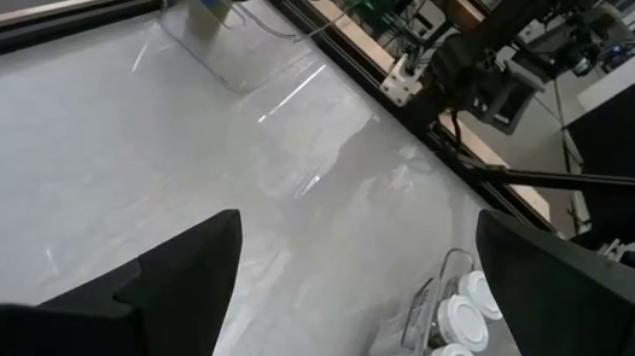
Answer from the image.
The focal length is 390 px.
Query: How much should the end effector move right or left, up or down, and forward or back to get to the white-capped round jar at (473, 284)? Use cm. Roughly is fine.
Result: Right 12 cm / down 17 cm / forward 20 cm.
